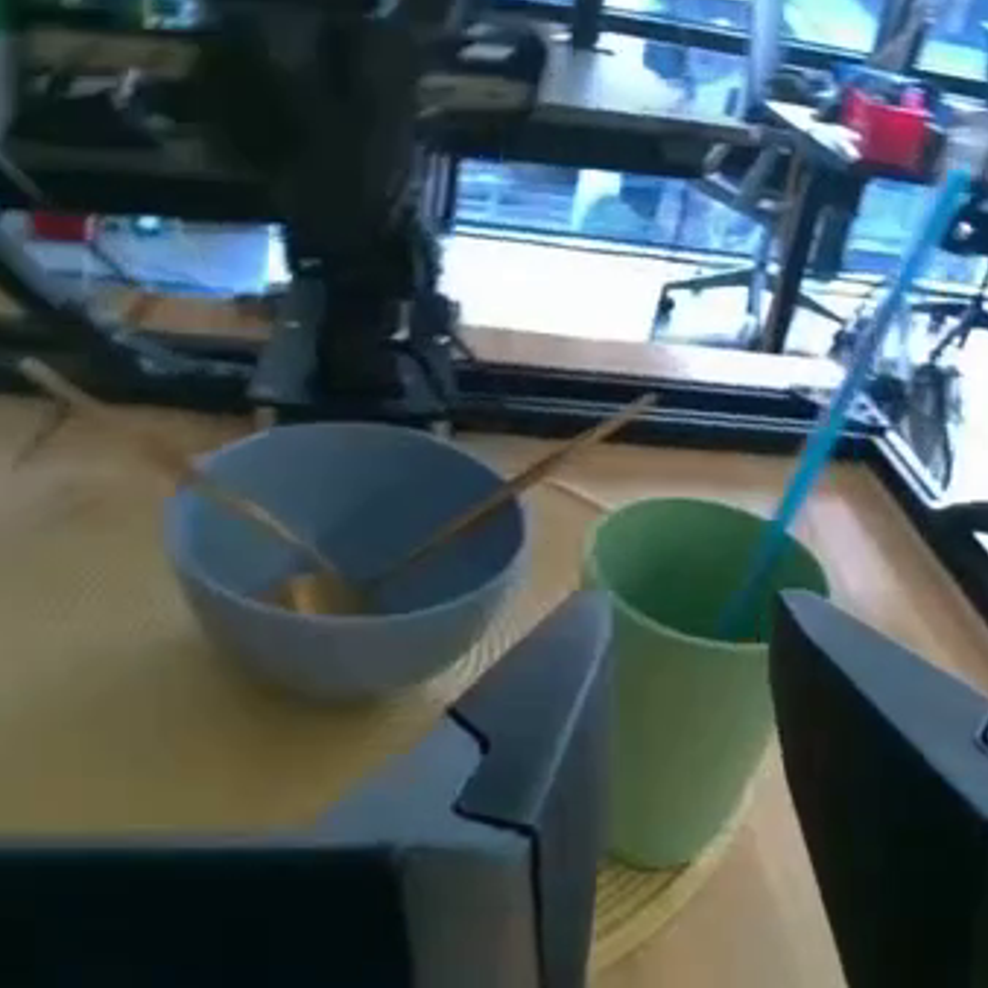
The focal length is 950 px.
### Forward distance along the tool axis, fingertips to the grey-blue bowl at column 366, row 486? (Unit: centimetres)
32.8 centimetres

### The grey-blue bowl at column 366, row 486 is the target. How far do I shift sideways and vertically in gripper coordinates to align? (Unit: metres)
left by 0.130 metres and down by 0.114 metres

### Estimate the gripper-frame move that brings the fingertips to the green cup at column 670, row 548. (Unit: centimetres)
right by 1.0 centimetres, down by 9.7 centimetres and forward by 22.5 centimetres

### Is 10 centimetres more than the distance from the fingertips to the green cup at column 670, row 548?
nope

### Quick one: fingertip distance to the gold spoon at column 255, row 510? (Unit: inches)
13.7 inches

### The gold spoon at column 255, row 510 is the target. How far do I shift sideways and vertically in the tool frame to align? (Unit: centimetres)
left by 16.8 centimetres and down by 10.8 centimetres

